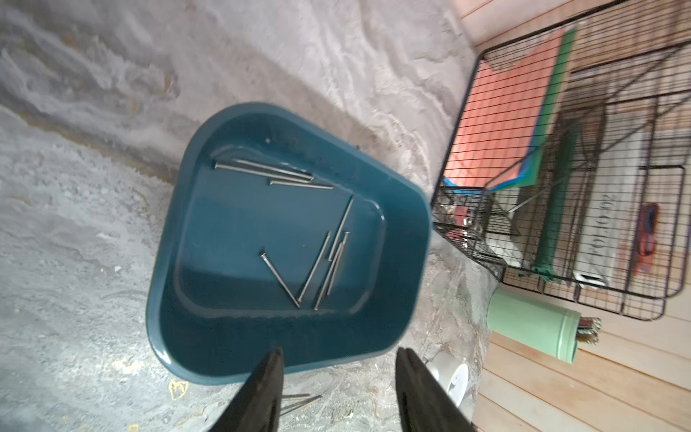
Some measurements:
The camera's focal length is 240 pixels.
[INFO] the point at (279, 287) camera distance: 229 millimeters
[INFO] farther object (the point at (325, 101) | the point at (467, 21)): The point at (467, 21)
[INFO] the point at (371, 313) vs the point at (302, 152) closest: The point at (302, 152)
